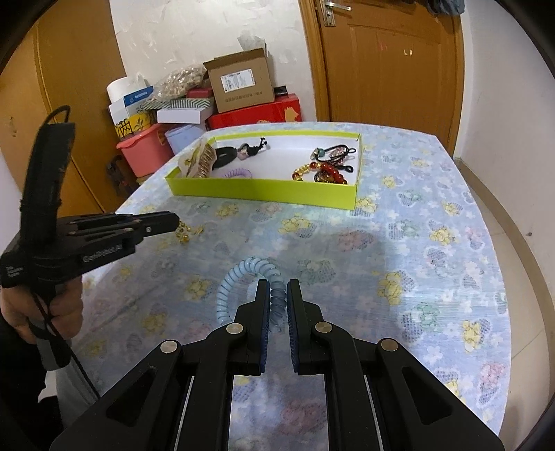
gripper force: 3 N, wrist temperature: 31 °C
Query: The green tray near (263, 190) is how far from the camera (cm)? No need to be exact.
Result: approx. 25 cm
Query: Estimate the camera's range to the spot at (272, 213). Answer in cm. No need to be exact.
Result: approx. 24 cm
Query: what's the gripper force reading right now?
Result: 3 N
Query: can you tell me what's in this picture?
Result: a hand holds a black camera-like device beside a flower-patterned table with a pale blue coiled loop and a green-rimmed tray of small items on it, with boxes stacked behind.
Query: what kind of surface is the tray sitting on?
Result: it's on a table with a pale blue and yellow floral pattern.
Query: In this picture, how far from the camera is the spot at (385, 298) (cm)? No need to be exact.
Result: approx. 15 cm
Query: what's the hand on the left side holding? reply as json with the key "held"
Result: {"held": "black camera-like device"}
